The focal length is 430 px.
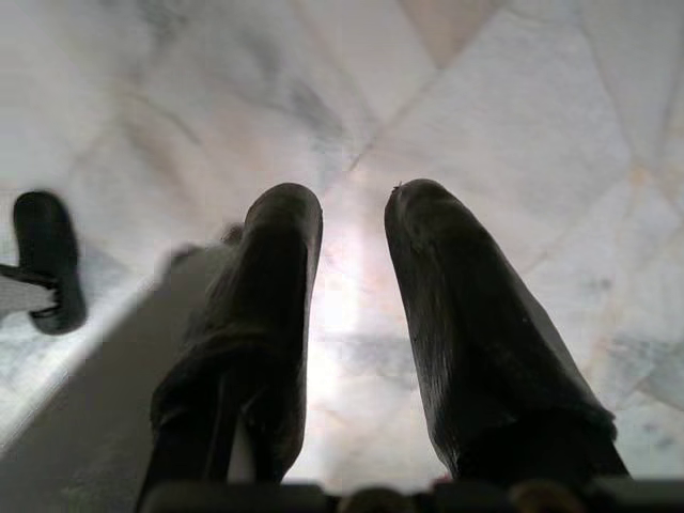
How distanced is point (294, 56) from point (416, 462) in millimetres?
658

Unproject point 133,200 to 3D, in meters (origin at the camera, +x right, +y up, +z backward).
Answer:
(-0.274, 0.071, -0.586)

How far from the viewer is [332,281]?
0.644m

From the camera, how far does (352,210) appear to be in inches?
24.87

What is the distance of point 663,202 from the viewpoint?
715mm

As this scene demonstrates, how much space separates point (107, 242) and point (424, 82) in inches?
19.57

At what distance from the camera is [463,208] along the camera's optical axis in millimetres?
81

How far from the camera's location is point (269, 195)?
0.089 metres

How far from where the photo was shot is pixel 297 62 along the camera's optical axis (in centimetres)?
58.7

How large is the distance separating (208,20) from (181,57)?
6.4 centimetres

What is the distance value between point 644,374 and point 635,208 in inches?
12.22

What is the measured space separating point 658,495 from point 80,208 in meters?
0.655

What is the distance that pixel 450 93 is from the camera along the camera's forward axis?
0.627 meters

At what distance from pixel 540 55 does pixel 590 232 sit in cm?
29.3

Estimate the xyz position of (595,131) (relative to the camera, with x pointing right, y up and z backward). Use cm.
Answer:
(41.1, 19.1, -67.4)

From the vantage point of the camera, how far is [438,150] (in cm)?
63.7

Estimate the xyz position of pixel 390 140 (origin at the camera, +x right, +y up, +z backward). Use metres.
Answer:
(0.079, 0.162, -0.624)

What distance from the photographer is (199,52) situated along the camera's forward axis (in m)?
0.567
